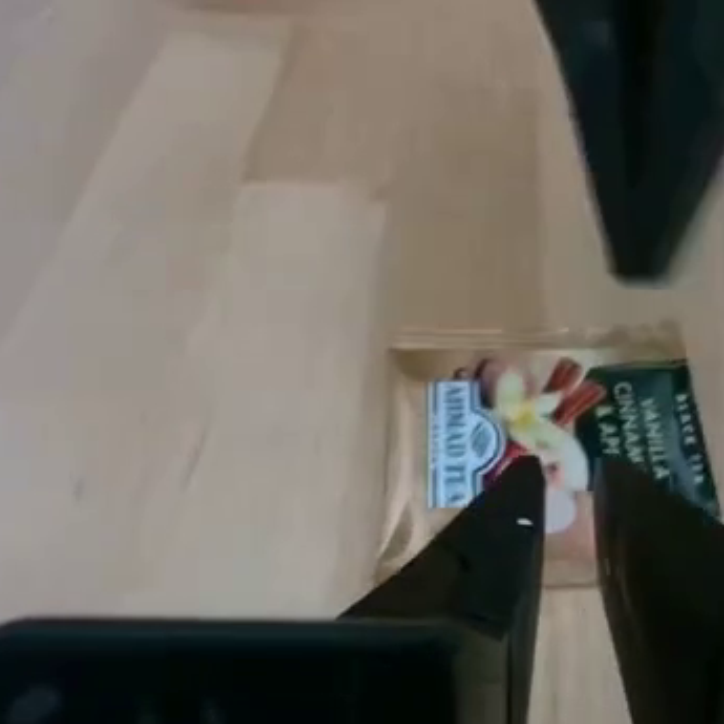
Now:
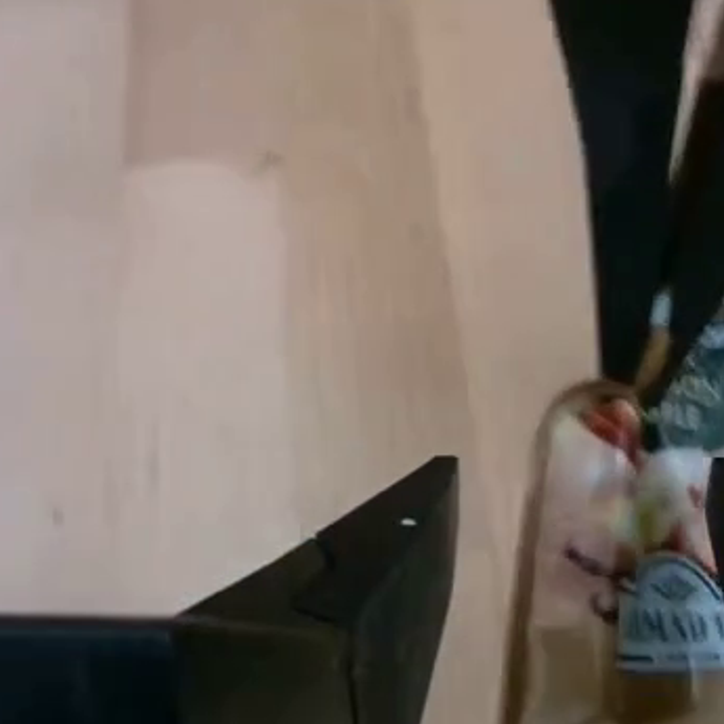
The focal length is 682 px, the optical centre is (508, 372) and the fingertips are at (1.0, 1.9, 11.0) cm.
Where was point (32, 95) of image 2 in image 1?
[183, 110]
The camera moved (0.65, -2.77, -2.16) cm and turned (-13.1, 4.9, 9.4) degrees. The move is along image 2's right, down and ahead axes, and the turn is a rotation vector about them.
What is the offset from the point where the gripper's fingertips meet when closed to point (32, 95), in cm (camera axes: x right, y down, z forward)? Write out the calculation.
Same point in image 1: (183, 110)
Lens distortion: small
With the camera's turn undone = (183, 110) rotated by (13.1, -4.9, -9.4) degrees = (3, -34)
Shift in y = -34 - 95 = -129 px
Pixels from centre = -34 - 372 = -406 px
Depth = (focal length * move down - pixels from centre * move ahead) / shift = (682 * (-2.77) - (-406) * (-2.16)) / (-129) = (-1889.14 - 876.96) / (-129) = -2766.1 / (-129) = 21.4 cm
Right of the camera ~ -15.1 cm
Down from the camera ~ -8.9 cm
Offset = (right, down, depth) - fingertips = (-15.1, -8.9, 21.4) - (1.0, 1.9, 11.0) = (-16.1, -10.8, 10.4) cm
Is that point where the fingertips would close? no
